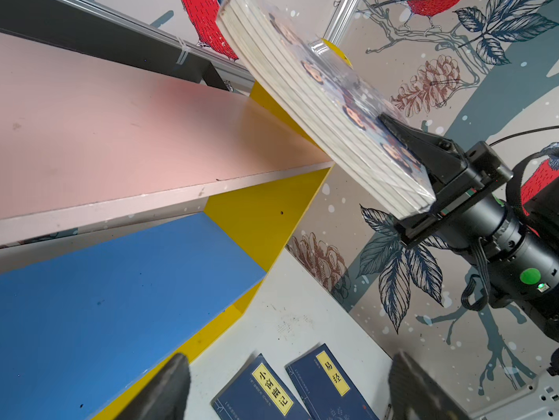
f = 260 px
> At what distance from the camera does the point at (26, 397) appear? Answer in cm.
26.7 cm
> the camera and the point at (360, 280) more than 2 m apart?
No
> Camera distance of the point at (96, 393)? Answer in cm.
29.2 cm
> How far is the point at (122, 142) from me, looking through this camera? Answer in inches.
7.1 in
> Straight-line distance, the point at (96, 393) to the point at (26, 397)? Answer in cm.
5.7 cm
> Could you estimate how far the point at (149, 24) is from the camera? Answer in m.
0.479 m
